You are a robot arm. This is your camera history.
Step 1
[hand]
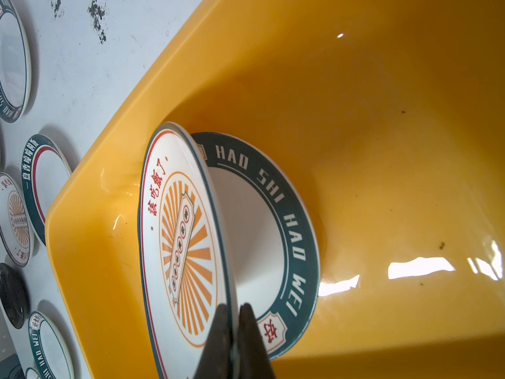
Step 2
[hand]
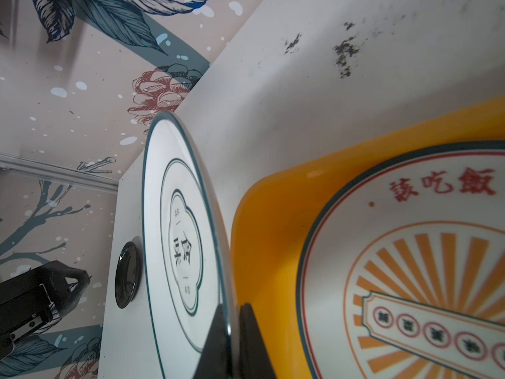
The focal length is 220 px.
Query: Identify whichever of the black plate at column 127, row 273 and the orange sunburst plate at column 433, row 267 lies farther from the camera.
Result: The black plate
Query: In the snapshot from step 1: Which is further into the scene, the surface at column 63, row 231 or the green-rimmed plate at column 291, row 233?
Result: The surface at column 63, row 231
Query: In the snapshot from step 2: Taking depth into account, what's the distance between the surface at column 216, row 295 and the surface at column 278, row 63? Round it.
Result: 32 cm
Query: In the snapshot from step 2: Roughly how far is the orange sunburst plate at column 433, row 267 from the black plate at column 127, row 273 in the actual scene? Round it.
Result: 63 cm
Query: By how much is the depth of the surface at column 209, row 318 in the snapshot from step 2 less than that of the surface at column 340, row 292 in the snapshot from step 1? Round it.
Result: 3 cm
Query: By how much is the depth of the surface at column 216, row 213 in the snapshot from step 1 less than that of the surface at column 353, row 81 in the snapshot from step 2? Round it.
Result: 16 cm
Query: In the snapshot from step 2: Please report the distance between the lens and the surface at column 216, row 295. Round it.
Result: 12 cm
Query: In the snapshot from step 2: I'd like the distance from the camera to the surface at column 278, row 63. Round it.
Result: 33 cm
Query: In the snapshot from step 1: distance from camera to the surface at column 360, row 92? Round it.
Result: 14 cm
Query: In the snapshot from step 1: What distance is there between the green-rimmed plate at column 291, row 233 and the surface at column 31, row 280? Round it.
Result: 62 cm
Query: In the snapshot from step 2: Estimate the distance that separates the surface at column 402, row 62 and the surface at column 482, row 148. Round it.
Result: 14 cm
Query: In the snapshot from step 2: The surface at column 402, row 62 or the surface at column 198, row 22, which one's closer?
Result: The surface at column 402, row 62
